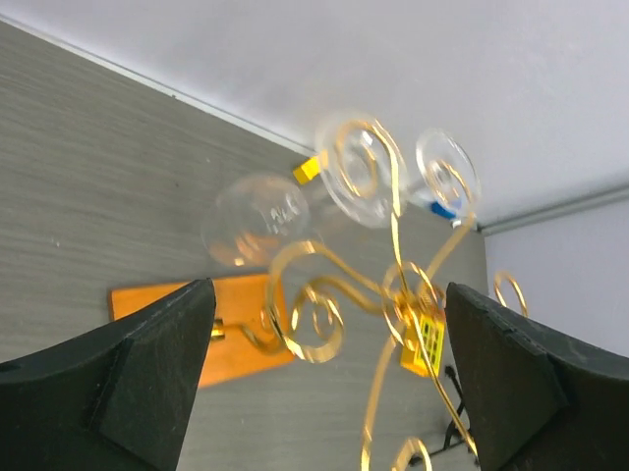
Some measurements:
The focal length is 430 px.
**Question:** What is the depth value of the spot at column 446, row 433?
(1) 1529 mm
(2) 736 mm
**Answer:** (2) 736 mm

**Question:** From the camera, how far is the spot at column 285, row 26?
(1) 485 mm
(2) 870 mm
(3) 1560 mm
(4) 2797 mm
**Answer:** (1) 485 mm

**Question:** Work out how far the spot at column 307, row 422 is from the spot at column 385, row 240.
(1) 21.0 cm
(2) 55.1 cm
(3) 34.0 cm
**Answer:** (3) 34.0 cm

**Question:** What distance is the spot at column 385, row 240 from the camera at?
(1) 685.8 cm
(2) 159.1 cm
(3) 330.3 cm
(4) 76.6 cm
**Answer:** (4) 76.6 cm

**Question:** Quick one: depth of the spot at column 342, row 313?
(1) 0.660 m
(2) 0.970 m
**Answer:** (1) 0.660 m

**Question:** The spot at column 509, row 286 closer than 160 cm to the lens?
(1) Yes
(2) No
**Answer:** (1) Yes

